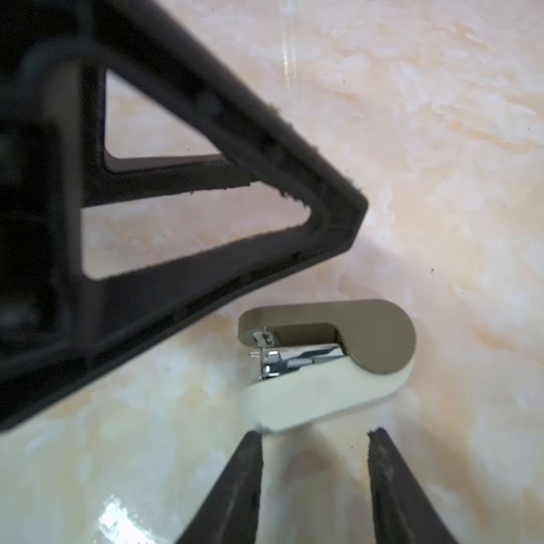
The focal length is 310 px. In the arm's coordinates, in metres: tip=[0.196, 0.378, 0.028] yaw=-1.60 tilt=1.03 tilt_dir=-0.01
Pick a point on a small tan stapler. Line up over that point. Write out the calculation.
Small tan stapler: pixel (329, 358)
Where the gripper would land: (313, 451)
Error right in the picture ~ 0.006 m
Error up in the picture ~ 0.025 m
Picture right, in the arm's axes = (cos(yaw), sin(yaw)) = (cos(-1.60), sin(-1.60)) = (-0.029, -1.000)
Picture up, in the arm's axes = (-sin(yaw), cos(yaw)) = (1.000, -0.029)
Move = error right * picture right + error up * picture up = 0.006 * (-0.029, -1.000) + 0.025 * (1.000, -0.029) = (0.025, -0.007) m
Goal = tip + move = (0.196, 0.378) + (0.025, -0.007) = (0.221, 0.371) m
Length of the move = sqrt(0.025**2 + (-0.007)**2) = 0.026 m
Lined up before the move (within 0.02 m)? 0.026 >= 0.02, so no
